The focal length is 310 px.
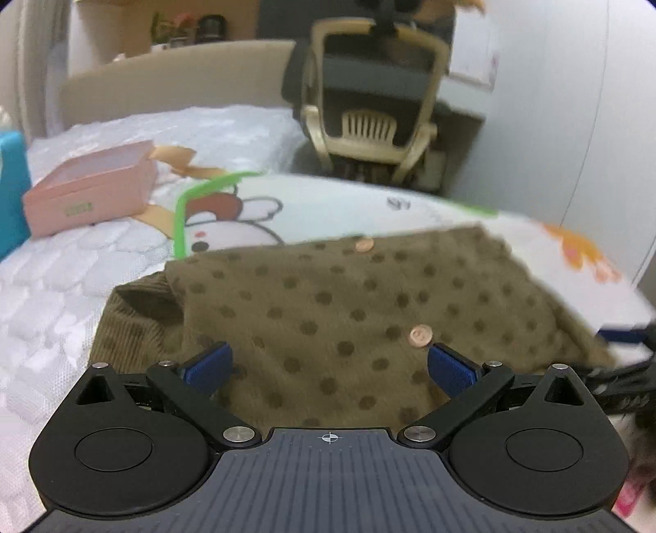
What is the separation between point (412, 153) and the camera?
3.351 feet

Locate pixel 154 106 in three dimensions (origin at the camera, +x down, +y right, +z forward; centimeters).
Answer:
(-80.9, -85.5, 116.8)

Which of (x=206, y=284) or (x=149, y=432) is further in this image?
(x=206, y=284)

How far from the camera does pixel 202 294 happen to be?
0.578 feet

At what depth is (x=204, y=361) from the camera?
0.353ft

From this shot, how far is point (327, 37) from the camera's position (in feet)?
2.62

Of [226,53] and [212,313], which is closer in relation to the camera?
[212,313]

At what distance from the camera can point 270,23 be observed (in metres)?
1.28

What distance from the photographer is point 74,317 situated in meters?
0.20

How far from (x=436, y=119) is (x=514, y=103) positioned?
18.61 inches

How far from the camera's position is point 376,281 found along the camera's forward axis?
0.673ft

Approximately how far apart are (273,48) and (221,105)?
0.35 metres

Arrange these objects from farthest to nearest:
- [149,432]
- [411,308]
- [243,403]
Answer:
1. [411,308]
2. [243,403]
3. [149,432]

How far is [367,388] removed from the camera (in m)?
0.16

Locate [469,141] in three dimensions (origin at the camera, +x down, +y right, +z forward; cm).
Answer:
(-74.7, 80.3, 151.9)

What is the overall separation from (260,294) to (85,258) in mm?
251

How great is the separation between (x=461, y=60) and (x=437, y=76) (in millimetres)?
675

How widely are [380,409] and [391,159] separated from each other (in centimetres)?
102.4

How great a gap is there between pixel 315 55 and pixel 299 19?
30.95 inches

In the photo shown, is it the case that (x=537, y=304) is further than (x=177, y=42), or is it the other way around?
(x=177, y=42)

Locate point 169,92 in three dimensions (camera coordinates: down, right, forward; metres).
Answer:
(-0.859, -0.761, 1.138)

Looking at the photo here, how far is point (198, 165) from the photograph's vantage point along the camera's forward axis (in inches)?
20.05

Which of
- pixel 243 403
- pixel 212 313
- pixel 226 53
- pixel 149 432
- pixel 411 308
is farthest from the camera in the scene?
pixel 226 53
